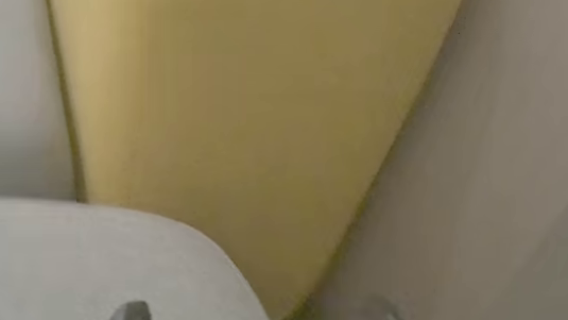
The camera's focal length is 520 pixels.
point (38, 309) camera range: 28.6 cm
point (376, 128) camera range: 54.7 cm
point (303, 122) camera range: 51.1 cm
point (444, 155) camera range: 56.4 cm
point (450, 226) camera range: 54.3 cm
point (79, 188) camera range: 56.3 cm
